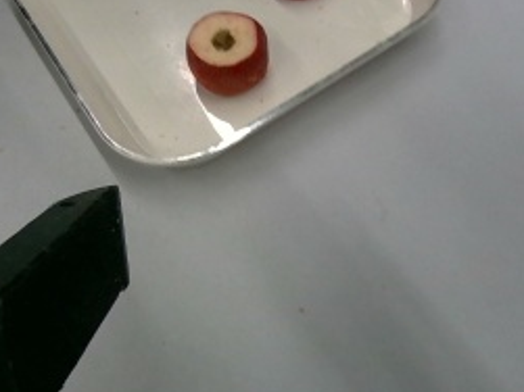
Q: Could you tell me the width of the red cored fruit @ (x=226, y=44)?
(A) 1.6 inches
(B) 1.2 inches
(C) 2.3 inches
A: B
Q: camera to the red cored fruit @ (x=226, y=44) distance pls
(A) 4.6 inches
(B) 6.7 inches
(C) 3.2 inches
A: B
